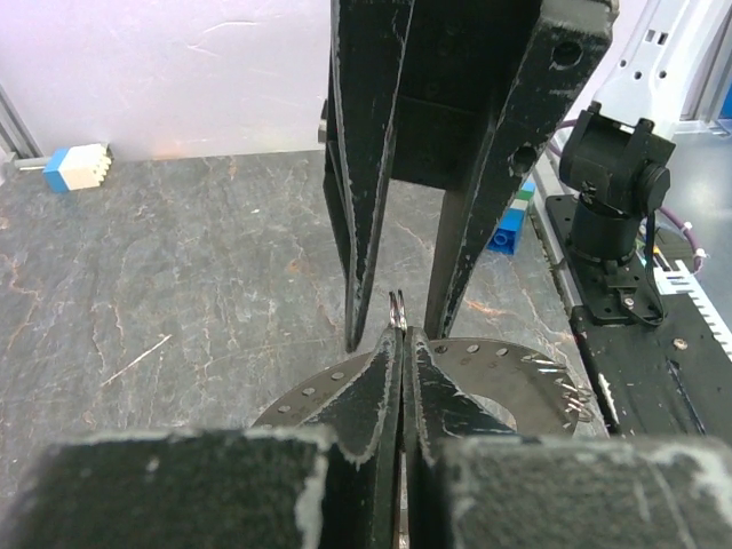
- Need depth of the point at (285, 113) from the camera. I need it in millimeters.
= 735
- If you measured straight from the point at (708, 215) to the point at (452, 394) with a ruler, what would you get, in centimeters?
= 57.5
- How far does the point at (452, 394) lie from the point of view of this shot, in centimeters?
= 9.5
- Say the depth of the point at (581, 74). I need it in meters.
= 0.130
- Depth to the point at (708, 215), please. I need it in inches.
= 20.7
